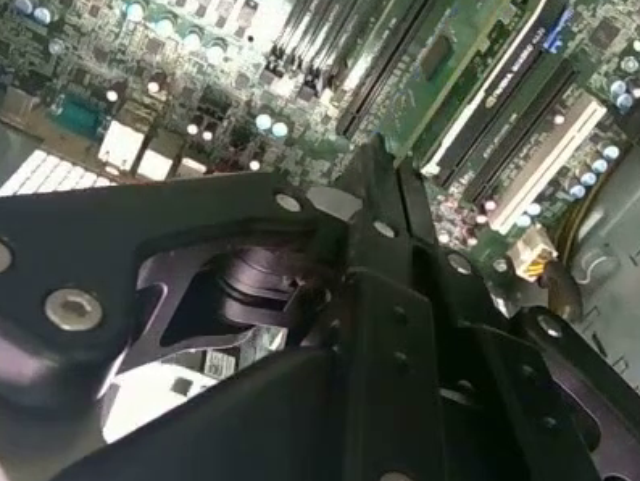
Tell which is farther away: the spot at x=316, y=18 or the spot at x=419, y=460.
Answer: spot at x=316, y=18
Between the spot at x=307, y=349 and the spot at x=23, y=351, which is further from where the shot was taken?
Answer: spot at x=307, y=349
the depth at the spot at x=386, y=75, in centimetres? A rough figure will do. Just the number.
Answer: 31
What is the depth value of the spot at x=498, y=271, in centimetres? A rough figure will do. Just the number.
Answer: 38
How far off is the spot at x=455, y=194 from whoever took this picture, in centimetres? A rough figure will do. Just the number.
Answer: 36
